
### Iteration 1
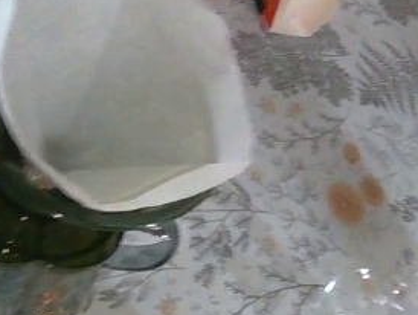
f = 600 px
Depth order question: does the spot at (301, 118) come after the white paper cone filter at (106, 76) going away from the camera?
yes

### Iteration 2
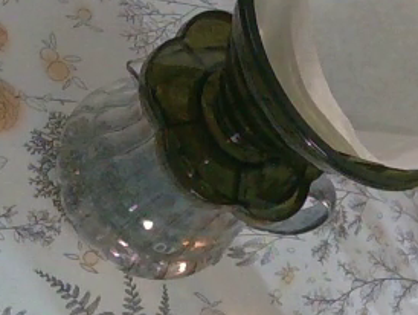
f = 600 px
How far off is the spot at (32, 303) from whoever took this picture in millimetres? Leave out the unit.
288
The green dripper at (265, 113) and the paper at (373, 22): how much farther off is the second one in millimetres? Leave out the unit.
42
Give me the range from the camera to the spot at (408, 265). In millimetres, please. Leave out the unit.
439
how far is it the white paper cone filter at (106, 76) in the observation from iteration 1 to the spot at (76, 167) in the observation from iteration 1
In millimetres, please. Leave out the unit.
42

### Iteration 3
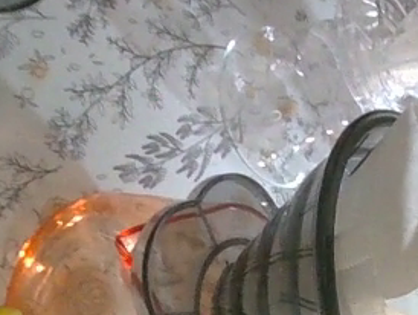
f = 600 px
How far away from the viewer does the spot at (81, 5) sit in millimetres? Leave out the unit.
306
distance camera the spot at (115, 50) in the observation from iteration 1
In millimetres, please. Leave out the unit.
248

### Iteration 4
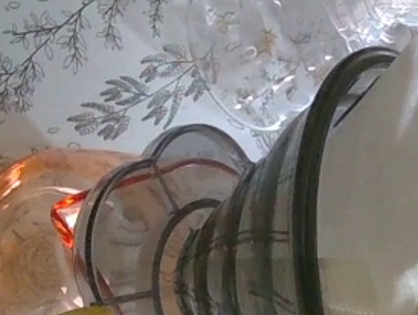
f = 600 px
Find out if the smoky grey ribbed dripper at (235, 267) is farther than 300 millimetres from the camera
no
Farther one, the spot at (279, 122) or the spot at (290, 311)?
spot at (279, 122)
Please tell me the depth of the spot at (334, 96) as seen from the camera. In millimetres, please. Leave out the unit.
116
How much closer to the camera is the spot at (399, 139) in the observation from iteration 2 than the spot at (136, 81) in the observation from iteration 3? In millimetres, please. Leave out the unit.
124
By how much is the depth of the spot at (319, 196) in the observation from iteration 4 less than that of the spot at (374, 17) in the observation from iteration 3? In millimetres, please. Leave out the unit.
196
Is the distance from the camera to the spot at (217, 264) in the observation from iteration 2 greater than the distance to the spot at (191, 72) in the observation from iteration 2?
yes
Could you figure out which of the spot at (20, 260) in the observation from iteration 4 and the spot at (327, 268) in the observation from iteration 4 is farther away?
spot at (20, 260) in the observation from iteration 4
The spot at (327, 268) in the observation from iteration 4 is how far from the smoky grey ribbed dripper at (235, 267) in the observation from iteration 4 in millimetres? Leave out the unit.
31
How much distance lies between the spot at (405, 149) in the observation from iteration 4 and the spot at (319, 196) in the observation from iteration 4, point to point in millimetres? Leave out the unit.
18
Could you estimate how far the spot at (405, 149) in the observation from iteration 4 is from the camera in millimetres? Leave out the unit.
104
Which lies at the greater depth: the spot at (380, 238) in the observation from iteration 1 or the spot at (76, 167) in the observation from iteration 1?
spot at (380, 238) in the observation from iteration 1
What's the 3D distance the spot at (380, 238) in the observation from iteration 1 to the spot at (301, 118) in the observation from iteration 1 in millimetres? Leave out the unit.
123
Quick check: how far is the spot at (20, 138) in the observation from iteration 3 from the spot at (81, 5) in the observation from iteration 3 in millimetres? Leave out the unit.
81
